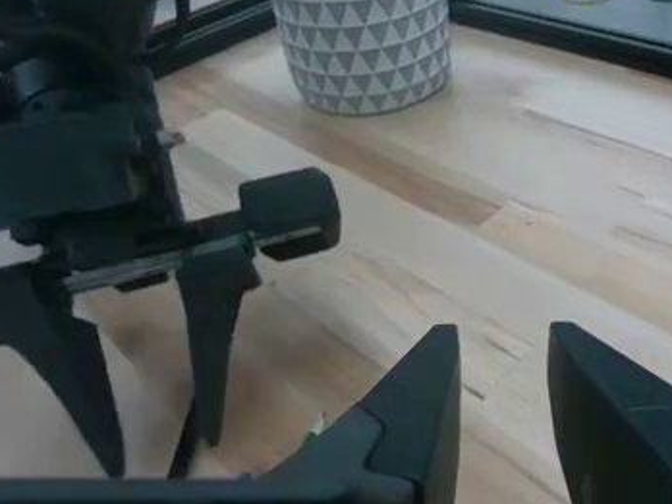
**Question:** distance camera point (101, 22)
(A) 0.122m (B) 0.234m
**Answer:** B

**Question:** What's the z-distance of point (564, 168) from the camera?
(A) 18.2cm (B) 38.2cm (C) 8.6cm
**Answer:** B

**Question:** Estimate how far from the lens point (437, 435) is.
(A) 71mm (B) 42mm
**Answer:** A

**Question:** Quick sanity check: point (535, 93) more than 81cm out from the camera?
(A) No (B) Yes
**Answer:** A

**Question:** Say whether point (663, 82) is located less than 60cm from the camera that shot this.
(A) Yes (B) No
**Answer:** A

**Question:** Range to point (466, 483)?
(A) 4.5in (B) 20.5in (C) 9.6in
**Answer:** C

